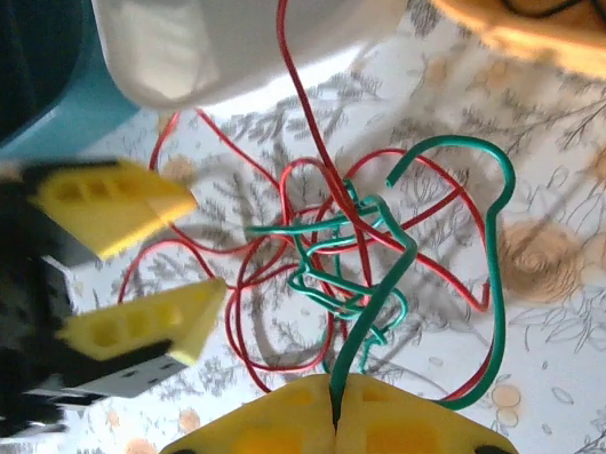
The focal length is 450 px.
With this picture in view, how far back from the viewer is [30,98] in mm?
366

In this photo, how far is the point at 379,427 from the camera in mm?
70

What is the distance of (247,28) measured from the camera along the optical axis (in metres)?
0.271

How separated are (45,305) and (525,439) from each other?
0.228 meters

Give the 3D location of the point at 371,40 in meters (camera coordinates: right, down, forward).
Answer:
(0.033, -0.090, 0.213)

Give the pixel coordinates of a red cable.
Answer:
(281, 49)

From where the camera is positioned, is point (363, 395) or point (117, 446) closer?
point (363, 395)

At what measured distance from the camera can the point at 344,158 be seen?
9.60 inches

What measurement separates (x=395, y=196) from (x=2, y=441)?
195 mm

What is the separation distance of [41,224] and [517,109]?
21.7cm

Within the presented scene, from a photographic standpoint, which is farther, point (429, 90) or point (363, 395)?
point (429, 90)

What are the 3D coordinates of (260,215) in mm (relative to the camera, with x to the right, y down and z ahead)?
(-25, -7, 270)

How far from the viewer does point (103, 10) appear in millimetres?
240

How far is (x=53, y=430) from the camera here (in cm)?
18.5

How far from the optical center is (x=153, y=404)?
313 millimetres

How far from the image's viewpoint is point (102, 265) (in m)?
0.336

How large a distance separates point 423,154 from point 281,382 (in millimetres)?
153
